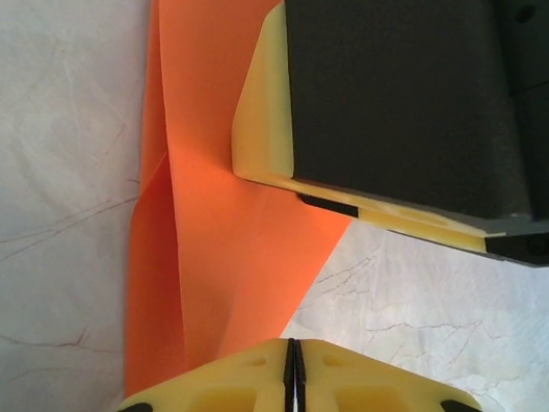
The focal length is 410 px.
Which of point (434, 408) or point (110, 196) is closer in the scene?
point (434, 408)

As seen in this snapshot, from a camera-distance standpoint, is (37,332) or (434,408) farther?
(37,332)

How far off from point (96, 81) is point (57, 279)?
4.7 centimetres

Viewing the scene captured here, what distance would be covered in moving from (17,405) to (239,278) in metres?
0.056

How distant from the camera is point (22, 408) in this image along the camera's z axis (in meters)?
0.082

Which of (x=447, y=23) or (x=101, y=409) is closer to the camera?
(x=447, y=23)

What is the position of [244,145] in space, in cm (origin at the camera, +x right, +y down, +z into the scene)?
(-0.7, -1.4, 9.7)

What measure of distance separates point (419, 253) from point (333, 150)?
135 mm

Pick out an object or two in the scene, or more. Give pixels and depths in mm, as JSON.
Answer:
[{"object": "sheet", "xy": [215, 236], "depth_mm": 111}]

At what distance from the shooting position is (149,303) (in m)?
0.100

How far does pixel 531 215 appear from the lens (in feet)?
0.182

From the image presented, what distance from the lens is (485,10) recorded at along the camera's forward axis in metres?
0.059

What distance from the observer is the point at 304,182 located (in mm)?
72

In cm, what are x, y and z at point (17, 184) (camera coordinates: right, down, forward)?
(-5.3, -0.4, 8.6)

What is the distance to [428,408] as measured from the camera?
60 millimetres

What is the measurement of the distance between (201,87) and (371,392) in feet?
0.285

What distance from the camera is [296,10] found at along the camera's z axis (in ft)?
0.249

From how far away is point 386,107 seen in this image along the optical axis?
0.064m
